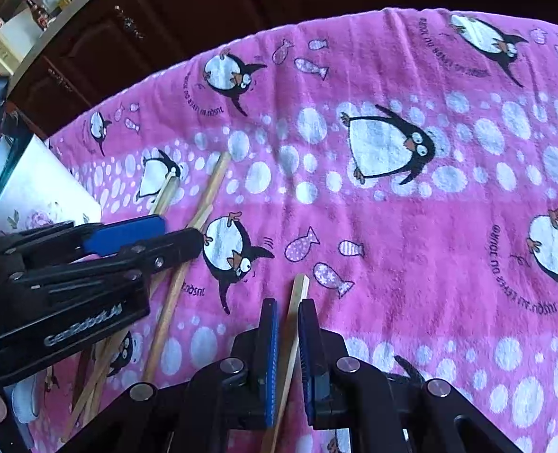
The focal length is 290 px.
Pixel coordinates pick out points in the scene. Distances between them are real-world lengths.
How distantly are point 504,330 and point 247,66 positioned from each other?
233 millimetres

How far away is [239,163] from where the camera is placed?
0.679 ft

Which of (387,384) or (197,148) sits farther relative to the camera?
(197,148)

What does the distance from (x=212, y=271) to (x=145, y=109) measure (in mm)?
186

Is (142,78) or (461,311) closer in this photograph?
(461,311)

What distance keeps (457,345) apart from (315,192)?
0.114 metres

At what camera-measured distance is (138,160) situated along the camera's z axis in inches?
10.33

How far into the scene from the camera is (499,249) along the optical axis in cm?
11.4

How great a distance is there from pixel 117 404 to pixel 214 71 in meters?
0.229

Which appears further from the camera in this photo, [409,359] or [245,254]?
[245,254]

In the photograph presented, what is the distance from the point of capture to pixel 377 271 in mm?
135

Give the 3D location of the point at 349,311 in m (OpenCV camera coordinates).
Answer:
(0.033, 0.040, 0.129)

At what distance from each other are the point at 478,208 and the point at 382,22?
13.7cm

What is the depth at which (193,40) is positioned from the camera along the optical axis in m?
0.711

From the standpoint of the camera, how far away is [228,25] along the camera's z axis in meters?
0.670

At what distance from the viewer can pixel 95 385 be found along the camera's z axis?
162 millimetres

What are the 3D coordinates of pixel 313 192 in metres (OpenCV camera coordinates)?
(0.020, -0.020, 0.171)

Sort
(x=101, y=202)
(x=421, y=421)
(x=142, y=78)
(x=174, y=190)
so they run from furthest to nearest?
1. (x=142, y=78)
2. (x=101, y=202)
3. (x=174, y=190)
4. (x=421, y=421)

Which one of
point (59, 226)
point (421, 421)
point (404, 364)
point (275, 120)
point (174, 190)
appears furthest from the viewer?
point (174, 190)

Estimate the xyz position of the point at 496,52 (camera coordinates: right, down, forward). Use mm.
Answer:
(138, -113, 122)

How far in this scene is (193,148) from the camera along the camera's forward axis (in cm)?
23.4

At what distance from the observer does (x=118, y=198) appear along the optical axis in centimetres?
25.8

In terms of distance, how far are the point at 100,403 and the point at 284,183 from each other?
205 millimetres
